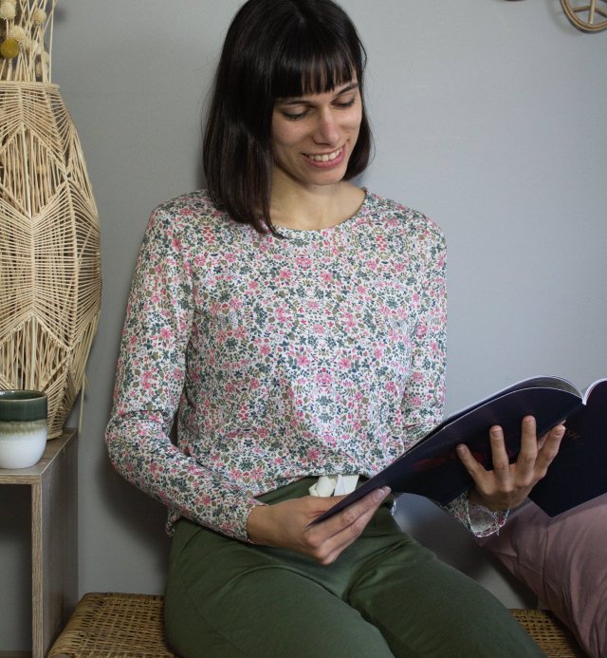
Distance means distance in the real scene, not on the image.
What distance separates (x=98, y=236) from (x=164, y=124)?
266 mm

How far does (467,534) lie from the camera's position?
1.64 meters

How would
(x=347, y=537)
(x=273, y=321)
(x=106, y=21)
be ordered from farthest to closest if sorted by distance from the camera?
(x=106, y=21), (x=273, y=321), (x=347, y=537)

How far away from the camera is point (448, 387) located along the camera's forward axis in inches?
64.2

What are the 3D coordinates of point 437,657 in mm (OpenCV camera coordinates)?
(159, 390, 1042)

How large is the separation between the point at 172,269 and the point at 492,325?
0.64m

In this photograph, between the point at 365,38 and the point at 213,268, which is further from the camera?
the point at 365,38

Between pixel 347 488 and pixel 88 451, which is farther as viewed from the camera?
pixel 88 451

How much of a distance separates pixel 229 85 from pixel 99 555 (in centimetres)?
88

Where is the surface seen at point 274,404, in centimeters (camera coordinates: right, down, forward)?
(-4, 11, 127)

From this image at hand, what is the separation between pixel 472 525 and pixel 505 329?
18.3 inches

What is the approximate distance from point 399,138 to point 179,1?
0.45 metres

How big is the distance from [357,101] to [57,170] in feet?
1.49

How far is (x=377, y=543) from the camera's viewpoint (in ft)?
4.09

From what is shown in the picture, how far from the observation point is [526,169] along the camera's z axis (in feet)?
5.18

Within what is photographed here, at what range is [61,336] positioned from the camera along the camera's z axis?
131 centimetres

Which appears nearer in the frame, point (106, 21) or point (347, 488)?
point (347, 488)

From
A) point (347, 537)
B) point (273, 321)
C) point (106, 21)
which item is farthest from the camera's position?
point (106, 21)

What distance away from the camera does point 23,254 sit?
49.9 inches

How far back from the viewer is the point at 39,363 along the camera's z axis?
4.30 ft

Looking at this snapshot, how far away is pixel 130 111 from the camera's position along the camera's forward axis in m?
1.52

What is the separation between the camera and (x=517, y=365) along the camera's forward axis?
1626mm

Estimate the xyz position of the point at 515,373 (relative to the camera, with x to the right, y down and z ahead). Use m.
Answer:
(0.39, 0.08, 1.63)
